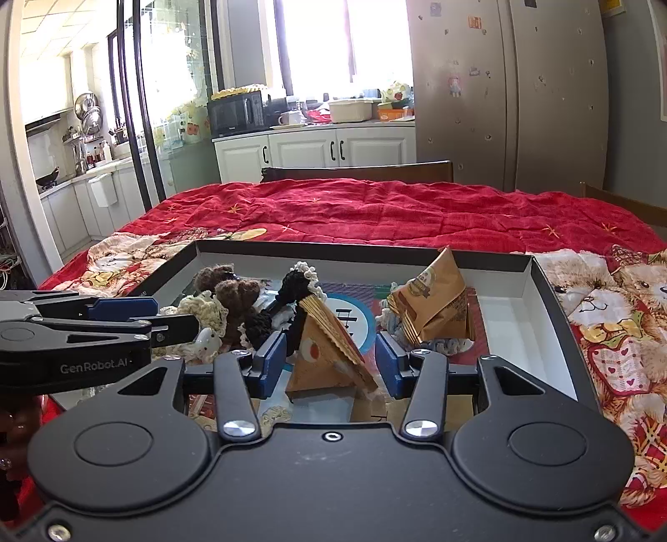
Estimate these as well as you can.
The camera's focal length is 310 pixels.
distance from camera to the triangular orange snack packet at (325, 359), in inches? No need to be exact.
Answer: Roughly 6 inches
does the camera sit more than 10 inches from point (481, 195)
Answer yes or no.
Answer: Yes
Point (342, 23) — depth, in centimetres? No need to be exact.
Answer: Roughly 170 centimetres
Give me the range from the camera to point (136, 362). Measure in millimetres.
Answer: Roughly 120 millimetres
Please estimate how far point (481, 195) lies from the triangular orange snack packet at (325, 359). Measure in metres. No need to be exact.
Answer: Roughly 0.40 metres
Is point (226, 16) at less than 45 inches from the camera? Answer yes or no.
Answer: No
